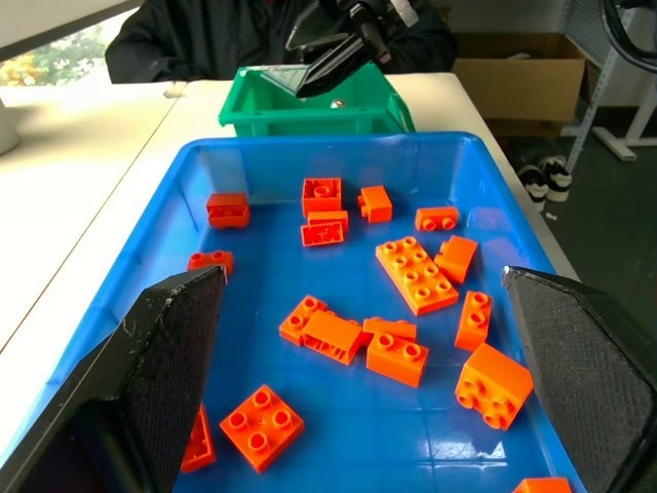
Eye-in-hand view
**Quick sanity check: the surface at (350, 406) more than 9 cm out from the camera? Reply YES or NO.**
YES.

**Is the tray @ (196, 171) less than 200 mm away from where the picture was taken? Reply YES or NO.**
NO.

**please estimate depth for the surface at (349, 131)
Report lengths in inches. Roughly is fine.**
13 in.

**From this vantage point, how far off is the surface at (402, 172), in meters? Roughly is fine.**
0.33 m.

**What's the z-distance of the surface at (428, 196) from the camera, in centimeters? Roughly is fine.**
34 cm.

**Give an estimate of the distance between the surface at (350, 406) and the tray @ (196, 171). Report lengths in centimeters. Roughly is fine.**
21 cm.

